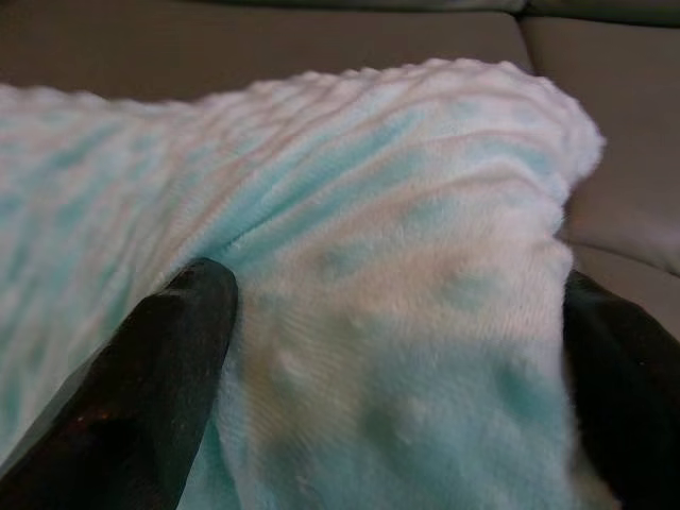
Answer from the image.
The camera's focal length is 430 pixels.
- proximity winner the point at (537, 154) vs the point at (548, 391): the point at (548, 391)
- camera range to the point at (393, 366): 3 inches
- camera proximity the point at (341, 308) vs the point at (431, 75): the point at (341, 308)
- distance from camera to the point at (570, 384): 3 inches
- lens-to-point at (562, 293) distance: 3 inches
